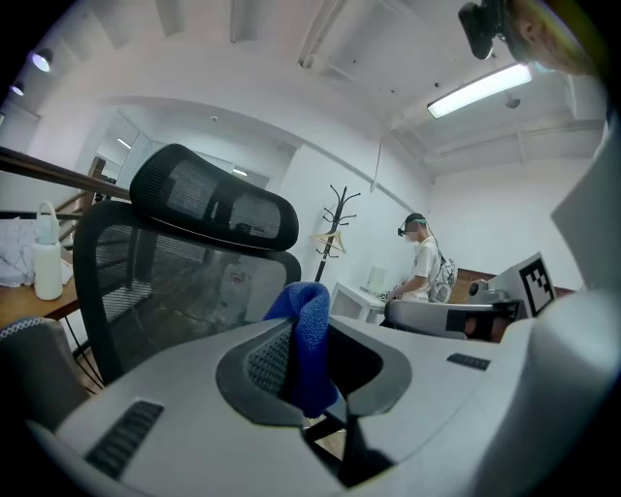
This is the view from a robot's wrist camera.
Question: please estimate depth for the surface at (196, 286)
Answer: 249 mm.

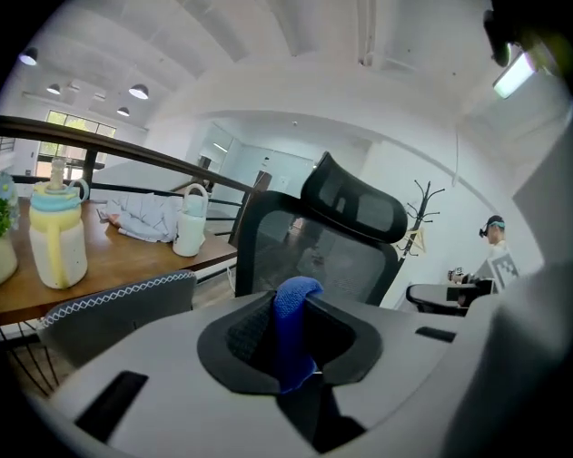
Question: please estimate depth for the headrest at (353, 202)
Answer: 339 mm.

